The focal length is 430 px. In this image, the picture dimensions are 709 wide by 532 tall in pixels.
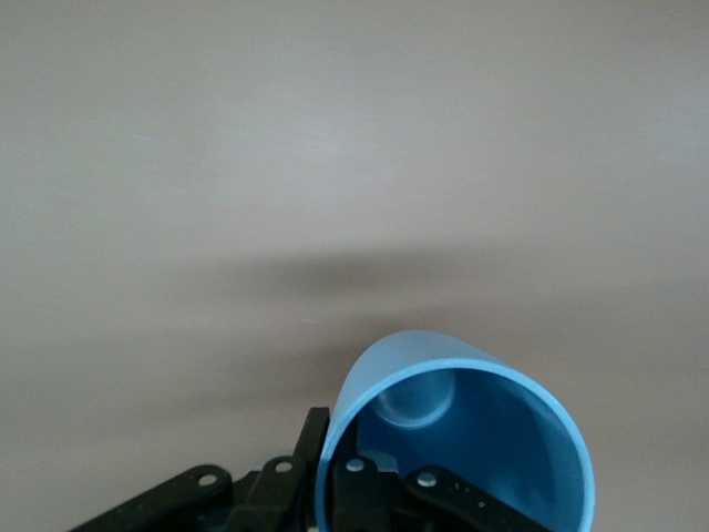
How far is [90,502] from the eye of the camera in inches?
11.39

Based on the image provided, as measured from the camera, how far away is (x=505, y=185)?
0.871 feet

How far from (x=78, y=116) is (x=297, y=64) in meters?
0.131

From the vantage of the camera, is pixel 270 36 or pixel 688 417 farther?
pixel 688 417

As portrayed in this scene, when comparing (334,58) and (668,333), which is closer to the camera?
(334,58)

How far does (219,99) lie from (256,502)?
0.223m

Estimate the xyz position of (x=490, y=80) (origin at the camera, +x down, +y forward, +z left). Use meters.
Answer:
(-0.113, 0.254, -0.079)

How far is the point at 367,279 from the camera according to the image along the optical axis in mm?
271

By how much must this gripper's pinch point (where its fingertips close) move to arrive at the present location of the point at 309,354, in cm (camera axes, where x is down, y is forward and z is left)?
(-0.8, 11.3, 2.1)

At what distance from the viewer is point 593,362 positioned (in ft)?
0.950

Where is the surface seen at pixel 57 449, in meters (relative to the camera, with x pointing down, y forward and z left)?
(0.118, 0.282, 0.199)

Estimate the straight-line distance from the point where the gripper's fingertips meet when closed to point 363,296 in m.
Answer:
0.118

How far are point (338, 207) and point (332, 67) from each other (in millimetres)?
81

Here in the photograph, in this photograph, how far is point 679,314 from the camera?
0.287 meters

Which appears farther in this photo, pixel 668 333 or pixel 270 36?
pixel 668 333

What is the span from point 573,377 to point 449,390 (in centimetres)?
11.9

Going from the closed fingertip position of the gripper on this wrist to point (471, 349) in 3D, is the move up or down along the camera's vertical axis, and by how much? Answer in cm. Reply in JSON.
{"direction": "up", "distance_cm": 3.5}

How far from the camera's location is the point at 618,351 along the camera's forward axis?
0.289 m

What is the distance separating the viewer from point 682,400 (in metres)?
0.298

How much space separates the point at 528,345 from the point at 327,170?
174 millimetres

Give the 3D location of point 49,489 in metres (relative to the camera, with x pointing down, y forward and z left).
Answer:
(0.147, 0.286, 0.207)

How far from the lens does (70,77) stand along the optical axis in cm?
24.4

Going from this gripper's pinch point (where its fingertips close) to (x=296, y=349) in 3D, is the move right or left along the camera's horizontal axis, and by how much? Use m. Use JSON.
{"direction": "left", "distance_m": 0.029}

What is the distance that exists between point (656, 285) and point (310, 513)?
0.886ft

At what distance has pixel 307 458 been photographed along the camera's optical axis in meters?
0.127
